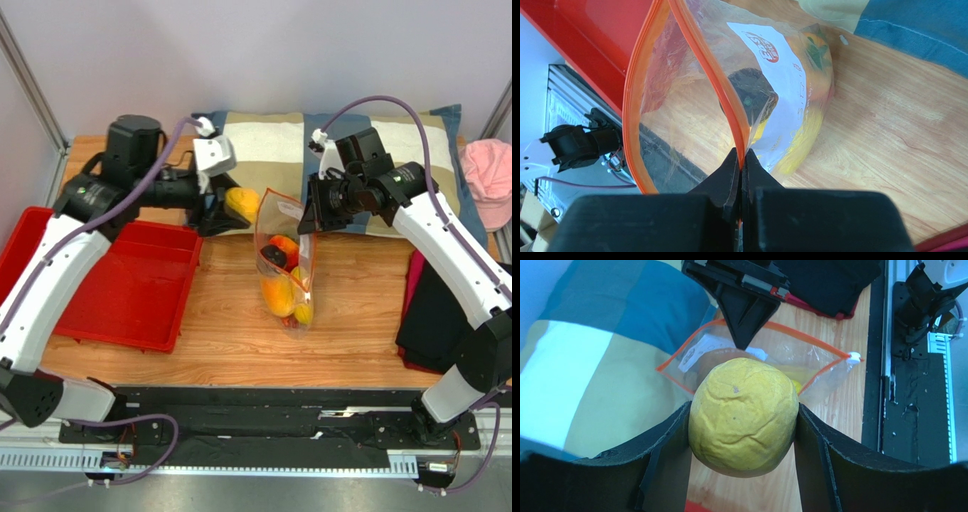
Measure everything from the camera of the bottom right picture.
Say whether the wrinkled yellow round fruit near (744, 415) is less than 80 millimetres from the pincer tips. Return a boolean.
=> True
